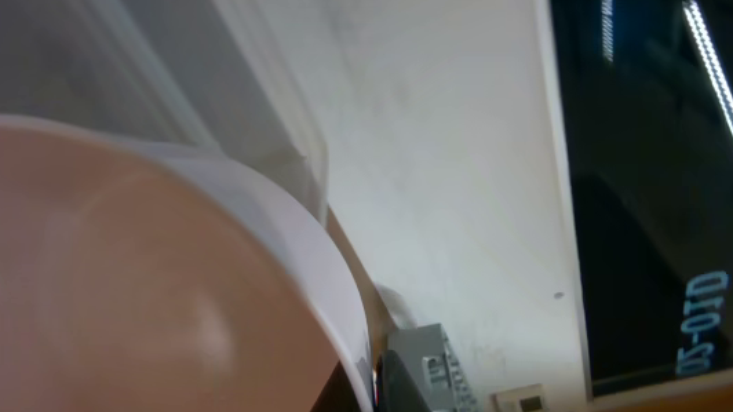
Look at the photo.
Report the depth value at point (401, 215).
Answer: It's roughly 0.743 m from the lens.
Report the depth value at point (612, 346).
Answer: It's roughly 1.041 m from the lens.
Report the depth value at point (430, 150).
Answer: It's roughly 0.669 m from the lens.
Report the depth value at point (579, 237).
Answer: It's roughly 0.810 m from the lens.
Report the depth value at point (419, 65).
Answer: It's roughly 0.587 m from the lens.
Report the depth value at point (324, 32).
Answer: It's roughly 0.555 m from the lens.
